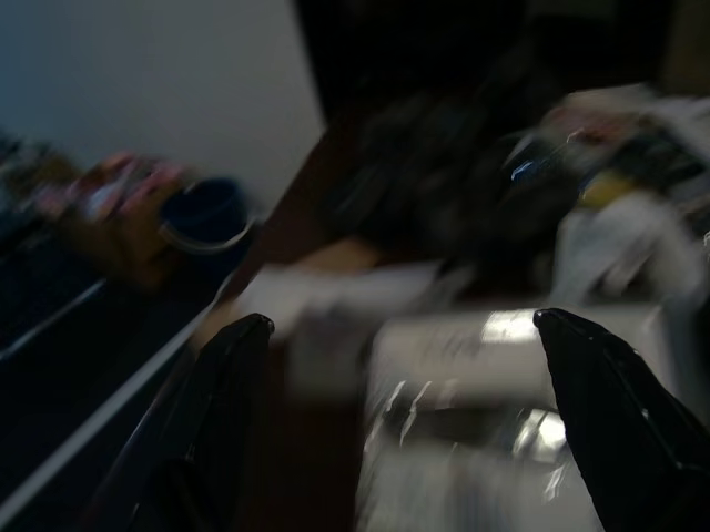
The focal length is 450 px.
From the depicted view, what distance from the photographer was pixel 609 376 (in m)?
0.08

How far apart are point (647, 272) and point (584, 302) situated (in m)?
0.04

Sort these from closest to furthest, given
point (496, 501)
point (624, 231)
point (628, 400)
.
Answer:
1. point (628, 400)
2. point (496, 501)
3. point (624, 231)

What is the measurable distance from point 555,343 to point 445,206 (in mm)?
259

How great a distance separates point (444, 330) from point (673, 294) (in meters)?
0.11

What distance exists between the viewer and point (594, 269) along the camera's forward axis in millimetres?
265

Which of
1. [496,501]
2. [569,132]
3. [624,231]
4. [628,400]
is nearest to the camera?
[628,400]

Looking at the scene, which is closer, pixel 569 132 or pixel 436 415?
pixel 436 415

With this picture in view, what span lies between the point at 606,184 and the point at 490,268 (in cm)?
9.8

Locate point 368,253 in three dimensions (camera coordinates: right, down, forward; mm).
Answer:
(8, -7, 407)

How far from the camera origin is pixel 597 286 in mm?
260

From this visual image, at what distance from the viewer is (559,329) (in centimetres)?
9.9

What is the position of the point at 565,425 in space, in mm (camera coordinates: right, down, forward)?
(42, 34, 93)

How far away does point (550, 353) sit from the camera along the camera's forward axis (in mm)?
103

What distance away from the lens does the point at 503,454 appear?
7.70 inches

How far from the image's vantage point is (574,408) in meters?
0.09

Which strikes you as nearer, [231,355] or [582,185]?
[231,355]

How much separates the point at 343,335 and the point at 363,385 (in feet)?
0.12

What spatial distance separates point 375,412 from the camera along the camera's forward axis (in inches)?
9.55

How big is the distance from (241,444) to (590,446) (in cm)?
6.4

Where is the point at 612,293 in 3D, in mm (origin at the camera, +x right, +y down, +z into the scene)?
(140, 18, 252)

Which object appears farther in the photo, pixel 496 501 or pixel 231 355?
pixel 496 501

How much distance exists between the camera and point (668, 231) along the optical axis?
0.781ft
